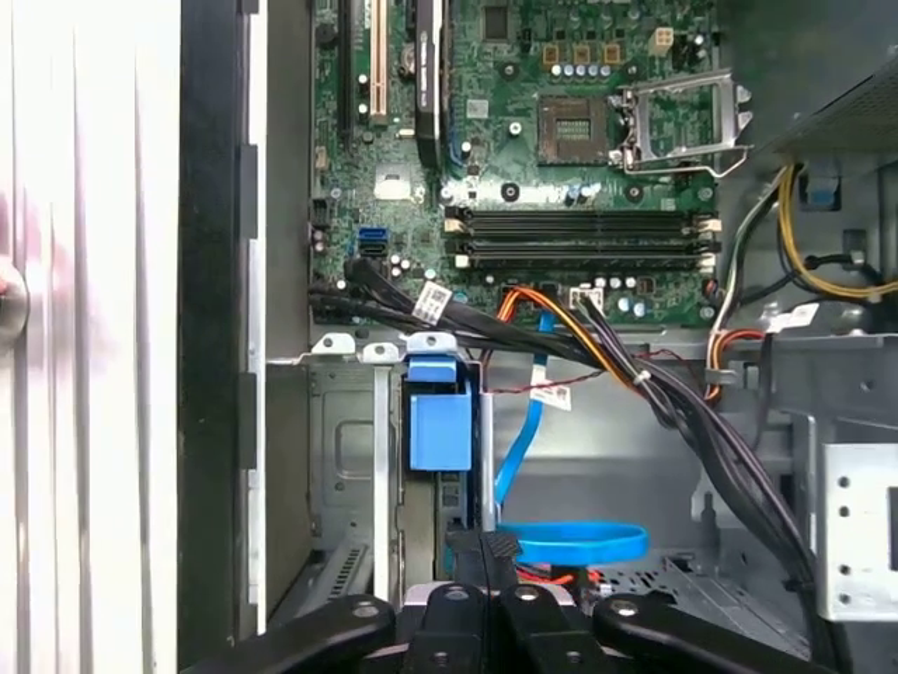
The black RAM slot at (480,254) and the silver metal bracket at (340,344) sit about 15.0cm from each other.
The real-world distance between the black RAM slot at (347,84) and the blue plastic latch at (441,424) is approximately 24.1cm.
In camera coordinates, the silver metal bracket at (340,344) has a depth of 19.5cm.
